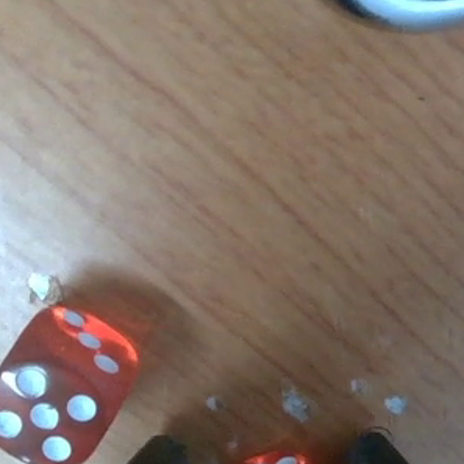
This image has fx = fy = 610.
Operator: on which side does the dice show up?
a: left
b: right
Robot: a: left
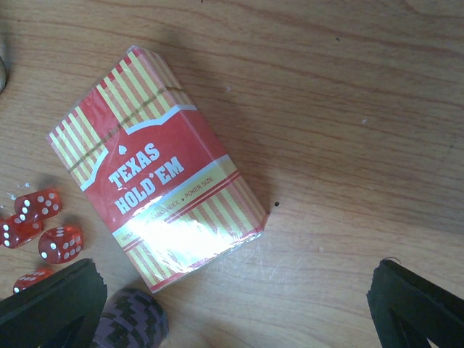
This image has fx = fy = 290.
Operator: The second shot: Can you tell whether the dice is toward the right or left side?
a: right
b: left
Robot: b: left
